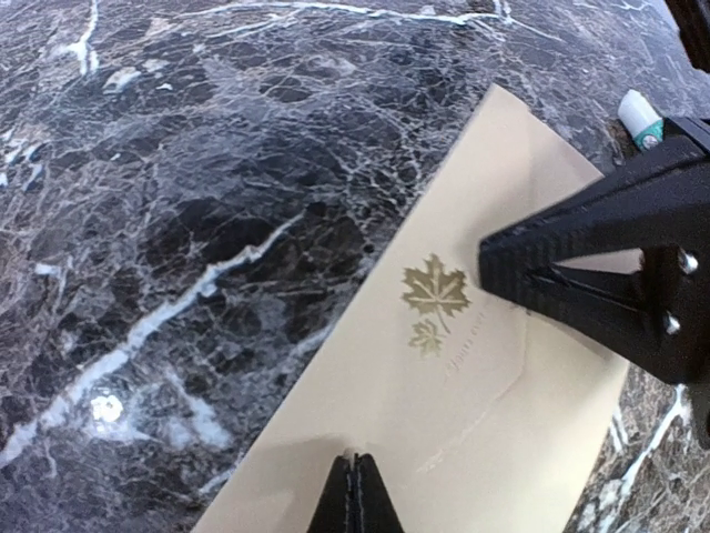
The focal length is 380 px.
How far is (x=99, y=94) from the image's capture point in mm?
120

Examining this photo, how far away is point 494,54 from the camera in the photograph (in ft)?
0.548

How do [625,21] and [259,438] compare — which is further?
[625,21]

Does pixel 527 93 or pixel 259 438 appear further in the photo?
pixel 527 93

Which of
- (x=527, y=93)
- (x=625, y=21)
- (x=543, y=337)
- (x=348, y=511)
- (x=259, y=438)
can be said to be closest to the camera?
(x=348, y=511)

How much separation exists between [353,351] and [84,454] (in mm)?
87

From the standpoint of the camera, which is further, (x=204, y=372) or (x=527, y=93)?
(x=527, y=93)

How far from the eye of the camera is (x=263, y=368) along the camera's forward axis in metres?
0.103

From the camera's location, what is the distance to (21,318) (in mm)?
91

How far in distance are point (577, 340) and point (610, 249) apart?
5.3 centimetres

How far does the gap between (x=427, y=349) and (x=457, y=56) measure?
0.457ft

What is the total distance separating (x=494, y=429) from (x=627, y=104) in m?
0.194

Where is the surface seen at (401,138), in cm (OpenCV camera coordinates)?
(2.1, -4.8, 13.6)

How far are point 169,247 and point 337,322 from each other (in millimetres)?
56

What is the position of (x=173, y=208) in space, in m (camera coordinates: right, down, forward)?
(-0.055, -0.019, 0.112)

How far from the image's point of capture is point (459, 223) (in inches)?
5.02

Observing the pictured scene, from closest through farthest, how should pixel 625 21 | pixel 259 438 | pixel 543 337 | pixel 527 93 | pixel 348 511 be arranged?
pixel 348 511
pixel 259 438
pixel 543 337
pixel 527 93
pixel 625 21

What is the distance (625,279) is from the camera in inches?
4.36

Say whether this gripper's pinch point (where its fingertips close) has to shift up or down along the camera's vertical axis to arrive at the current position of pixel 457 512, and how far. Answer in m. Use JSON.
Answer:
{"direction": "down", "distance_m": 0.020}

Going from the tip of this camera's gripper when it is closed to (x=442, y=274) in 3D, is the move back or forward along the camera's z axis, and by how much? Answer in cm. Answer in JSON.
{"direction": "forward", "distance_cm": 2.8}

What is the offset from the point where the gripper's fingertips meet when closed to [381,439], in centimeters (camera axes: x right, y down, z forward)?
(0.8, -0.5, 0.8)

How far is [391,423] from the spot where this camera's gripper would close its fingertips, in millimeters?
18

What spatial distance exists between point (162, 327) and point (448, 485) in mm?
97

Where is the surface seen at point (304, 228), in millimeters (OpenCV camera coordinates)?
(-13, -12, 118)

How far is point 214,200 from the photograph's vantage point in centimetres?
11.5

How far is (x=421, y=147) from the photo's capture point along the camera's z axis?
0.136 meters

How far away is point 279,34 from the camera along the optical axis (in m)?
0.144
